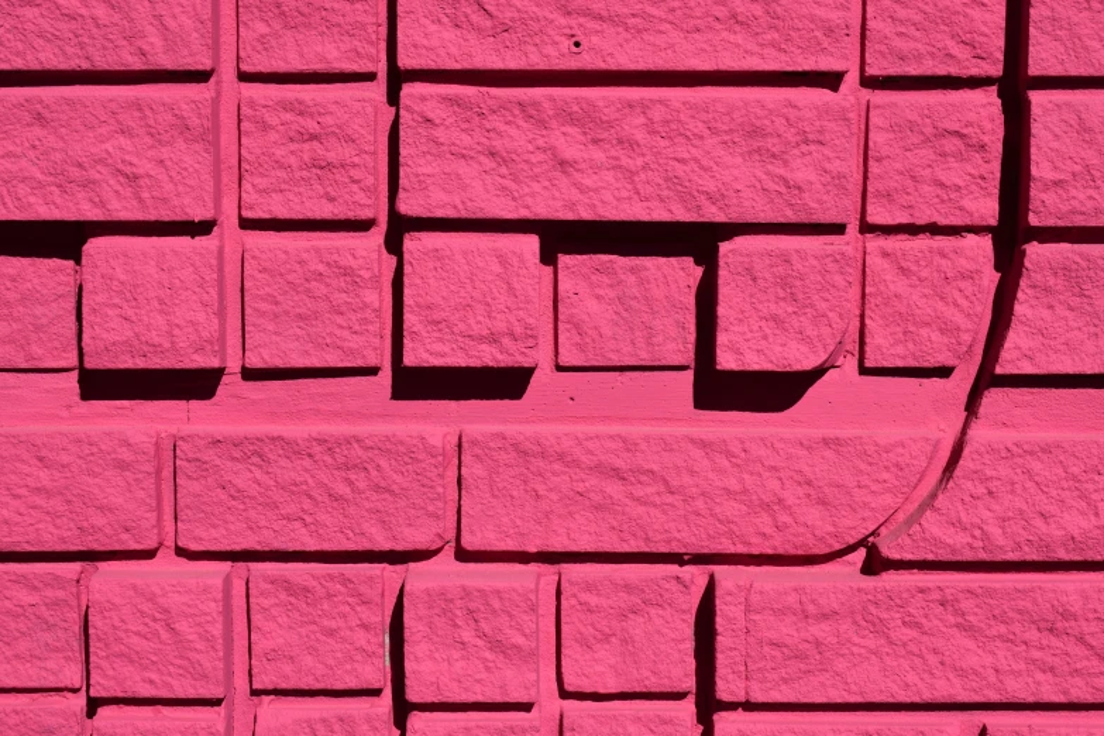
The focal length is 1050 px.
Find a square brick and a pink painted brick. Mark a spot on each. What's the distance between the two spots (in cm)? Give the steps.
Square brick: pixel (151, 303), depth ~ 70.1 cm
Pink painted brick: pixel (680, 491), depth ~ 71.3 cm
Offset in the image plane ~ 37.7 cm
Depth offset = 71.3 - 70.1 = 1.2 cm
Distance = sqrt(offset in the image plane**2 + depth offset**2) = sqrt(37.7**2 + 1.2**2) = 37.7 cm
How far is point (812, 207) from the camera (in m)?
0.694
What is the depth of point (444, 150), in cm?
68.9
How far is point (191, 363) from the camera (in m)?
0.707
